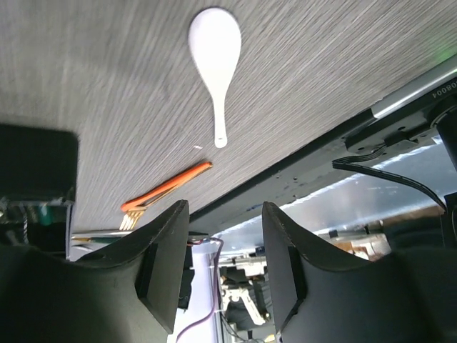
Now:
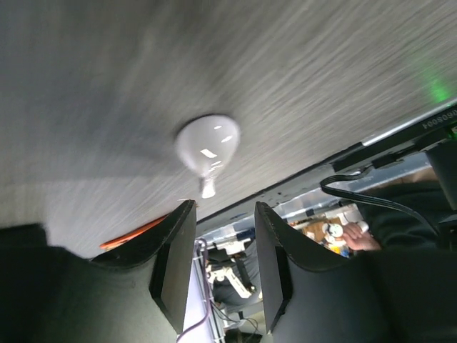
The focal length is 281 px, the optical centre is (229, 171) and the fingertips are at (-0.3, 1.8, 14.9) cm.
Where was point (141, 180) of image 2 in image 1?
[159, 94]
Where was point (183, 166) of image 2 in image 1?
[197, 83]
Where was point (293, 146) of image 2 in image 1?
[297, 89]
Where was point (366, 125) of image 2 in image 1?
[369, 77]
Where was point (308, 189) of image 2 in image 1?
[325, 181]
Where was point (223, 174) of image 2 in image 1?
[233, 113]
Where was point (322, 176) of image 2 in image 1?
[336, 158]
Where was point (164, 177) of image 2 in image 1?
[180, 96]
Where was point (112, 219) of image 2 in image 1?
[133, 158]
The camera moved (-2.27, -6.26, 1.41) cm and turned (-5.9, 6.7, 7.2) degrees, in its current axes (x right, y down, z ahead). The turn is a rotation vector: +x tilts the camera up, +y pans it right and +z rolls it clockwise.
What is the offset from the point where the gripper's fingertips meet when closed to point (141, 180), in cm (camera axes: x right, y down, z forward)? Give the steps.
Same point in image 1: (159, 94)
Lens distortion: small
Without the rotation = (159, 94) rotated by (5.9, -6.7, -7.2) degrees = (108, 71)
Parallax in y = 71 - 180 = -109 px
Pixels from centre = 71 - 171 = -100 px
Depth = (focal length × move down - pixels from centre × move ahead) / parallax = (281 × (-6.26) - (-100) × 1.41) / (-109) = (-1759.06 - (-141)) / (-109) = -1618.06 / (-109) = 14.8 cm
Right of the camera = (x - centre x) × depth / focal length = (141 - 229) × 14.8 / 281 = -4.6 cm
Down from the camera = (y - centre y) × depth / focal length = (180 - 171) × 14.8 / 281 = 0.5 cm
From the fingertips = (right, down, depth) - fingertips = (-4.6, 0.5, 14.8) - (-0.3, 1.8, 14.9) = (-4.3, -1.3, -0.1) cm
Between the fingers? maybe
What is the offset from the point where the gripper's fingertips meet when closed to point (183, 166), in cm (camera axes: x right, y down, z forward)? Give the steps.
Same point in image 1: (197, 83)
Lens distortion: small
Without the rotation = (197, 83) rotated by (5.9, -6.7, -7.2) degrees = (148, 55)
Parallax in y = 55 - 166 = -111 px
Pixels from centre = 55 - 171 = -116 px
Depth = (focal length × move down - pixels from centre × move ahead) / parallax = (281 × (-6.26) - (-116) × 1.41) / (-111) = (-1759.06 - (-163.56)) / (-111) = -1595.5 / (-111) = 14.4 cm
Right of the camera = (x - centre x) × depth / focal length = (183 - 229) × 14.4 / 281 = -2.4 cm
Down from the camera = (y - centre y) × depth / focal length = (166 - 171) × 14.4 / 281 = -0.3 cm
From the fingertips = (right, down, depth) - fingertips = (-2.4, -0.3, 14.4) - (-0.3, 1.8, 14.9) = (-2.1, -2.1, -0.5) cm
Between the fingers? maybe
